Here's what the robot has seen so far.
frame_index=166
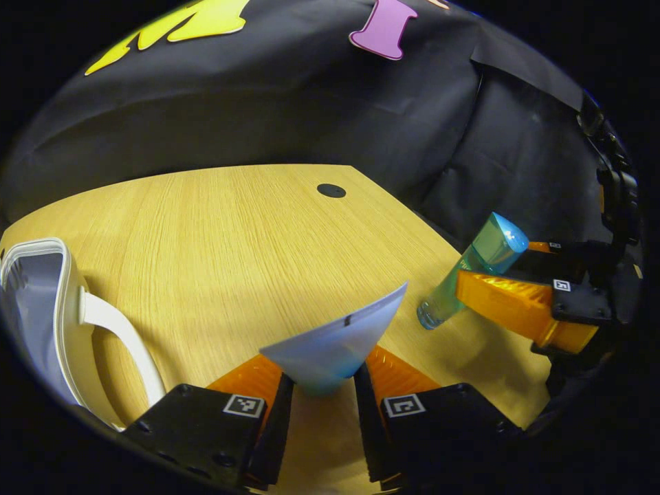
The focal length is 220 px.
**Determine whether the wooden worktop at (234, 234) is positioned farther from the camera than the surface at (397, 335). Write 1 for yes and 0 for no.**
1

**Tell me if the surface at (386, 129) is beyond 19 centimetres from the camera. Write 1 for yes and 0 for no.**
1

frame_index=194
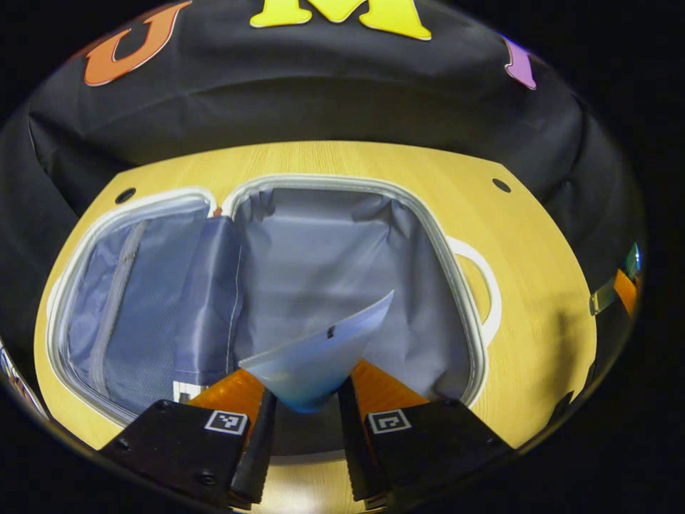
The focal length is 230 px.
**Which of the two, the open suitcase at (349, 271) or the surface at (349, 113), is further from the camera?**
the surface at (349, 113)

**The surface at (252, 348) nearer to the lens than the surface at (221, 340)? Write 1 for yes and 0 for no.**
0

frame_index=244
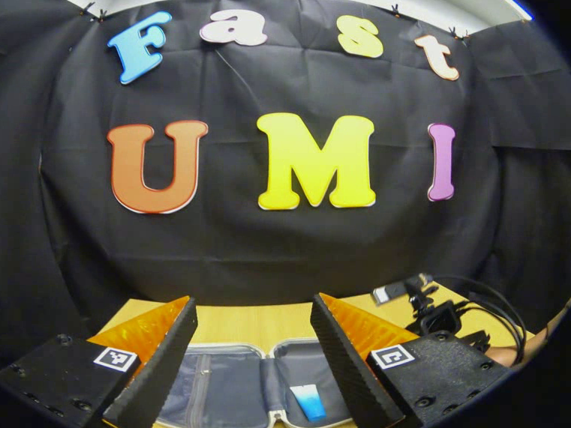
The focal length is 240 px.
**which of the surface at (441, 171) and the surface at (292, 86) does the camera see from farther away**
the surface at (441, 171)

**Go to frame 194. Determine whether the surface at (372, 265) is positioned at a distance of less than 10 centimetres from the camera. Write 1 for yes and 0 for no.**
0

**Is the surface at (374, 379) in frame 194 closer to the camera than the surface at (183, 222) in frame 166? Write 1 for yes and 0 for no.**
1

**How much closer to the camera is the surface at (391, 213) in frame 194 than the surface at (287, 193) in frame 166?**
10.6 centimetres

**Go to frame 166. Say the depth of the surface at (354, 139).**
about 45.2 centimetres

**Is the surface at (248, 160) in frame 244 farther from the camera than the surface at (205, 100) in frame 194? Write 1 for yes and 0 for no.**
1

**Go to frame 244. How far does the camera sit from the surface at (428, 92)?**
about 64.8 centimetres

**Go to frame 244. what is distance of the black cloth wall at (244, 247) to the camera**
about 63.4 centimetres

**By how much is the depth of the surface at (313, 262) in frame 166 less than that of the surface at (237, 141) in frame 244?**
34.3 centimetres

